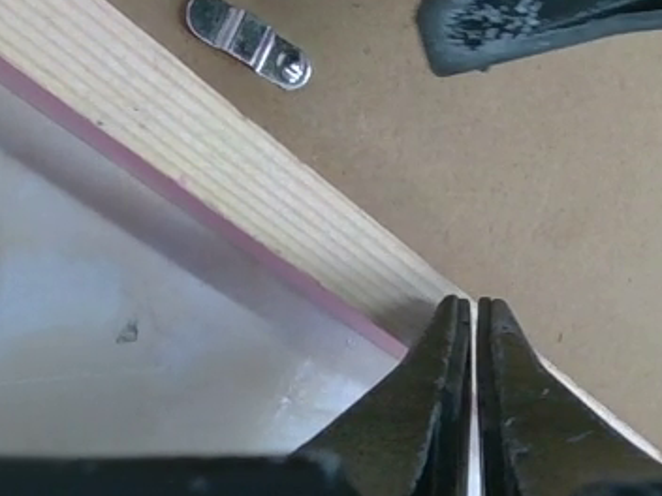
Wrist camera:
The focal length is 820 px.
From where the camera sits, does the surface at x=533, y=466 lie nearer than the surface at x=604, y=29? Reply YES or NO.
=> YES.
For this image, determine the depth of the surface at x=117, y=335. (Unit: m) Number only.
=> 0.147
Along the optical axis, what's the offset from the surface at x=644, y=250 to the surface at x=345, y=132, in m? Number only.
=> -0.041
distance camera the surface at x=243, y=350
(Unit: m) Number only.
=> 0.157
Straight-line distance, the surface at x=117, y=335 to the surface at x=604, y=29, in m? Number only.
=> 0.095
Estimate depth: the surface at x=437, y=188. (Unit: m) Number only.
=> 0.163
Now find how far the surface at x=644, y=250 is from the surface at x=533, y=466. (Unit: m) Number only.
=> 0.134
